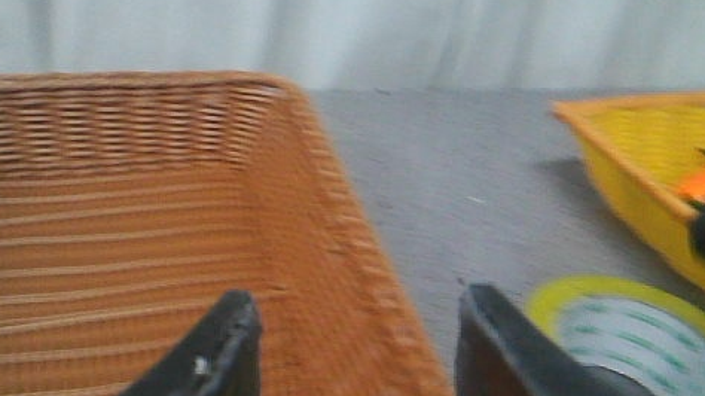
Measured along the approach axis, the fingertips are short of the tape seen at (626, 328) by 23.4 cm.
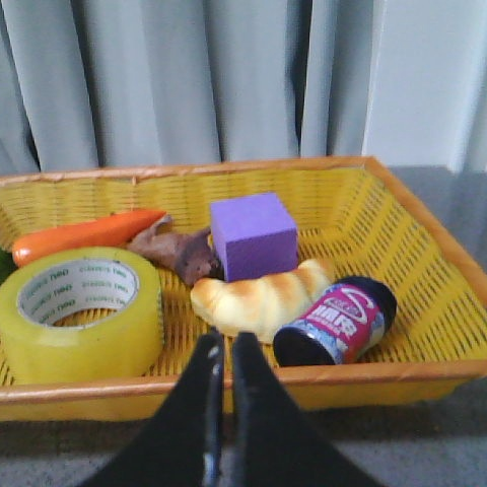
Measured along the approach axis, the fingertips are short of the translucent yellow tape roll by 24.3 cm.
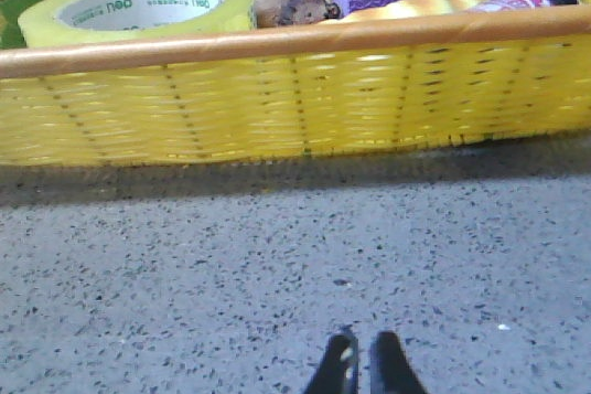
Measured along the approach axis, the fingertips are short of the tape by 23.8 cm.
